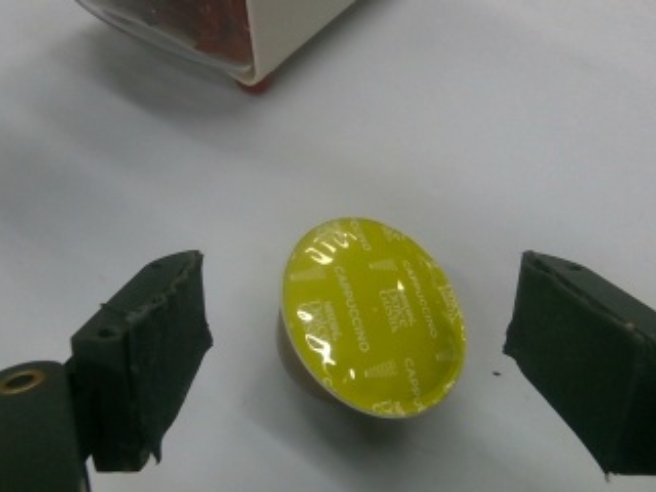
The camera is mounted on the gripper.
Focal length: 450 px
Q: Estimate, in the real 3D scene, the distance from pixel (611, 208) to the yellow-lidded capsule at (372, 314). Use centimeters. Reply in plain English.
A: Measured in 3D, the distance from pixel (611, 208) to the yellow-lidded capsule at (372, 314) is 12.2 cm.
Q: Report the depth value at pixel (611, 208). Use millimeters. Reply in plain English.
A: The depth of pixel (611, 208) is 177 mm.
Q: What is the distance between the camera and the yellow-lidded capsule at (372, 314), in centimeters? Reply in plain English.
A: The distance from the camera to the yellow-lidded capsule at (372, 314) is 11.6 cm.
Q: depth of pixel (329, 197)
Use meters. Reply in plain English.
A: The estimated depth of pixel (329, 197) from the camera is 0.177 m.
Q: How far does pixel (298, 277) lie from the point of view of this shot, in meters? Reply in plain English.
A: Pixel (298, 277) is at a depth of 0.117 m.
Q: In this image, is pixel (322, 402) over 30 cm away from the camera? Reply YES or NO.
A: NO
